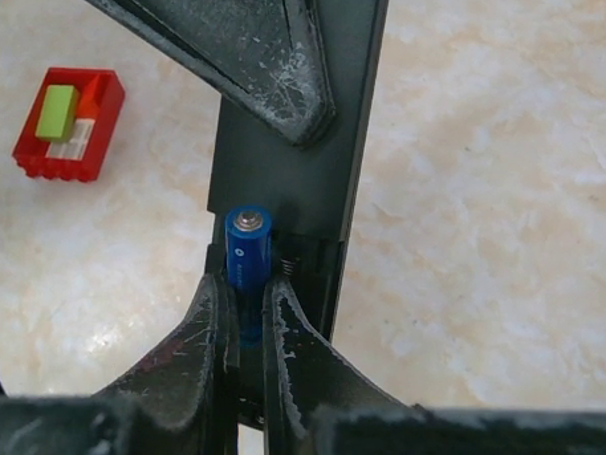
The camera sees pixel [479, 238] at a depth of 44.1 cm.
The real-world distance between pixel [479, 238] and pixel [190, 360] is approximately 38.3 cm.
In this photo, of pixel [313, 236] and pixel [29, 366], the one closer to the camera is pixel [313, 236].
Looking through the camera, pixel [222, 287] is about 13.0 cm away.
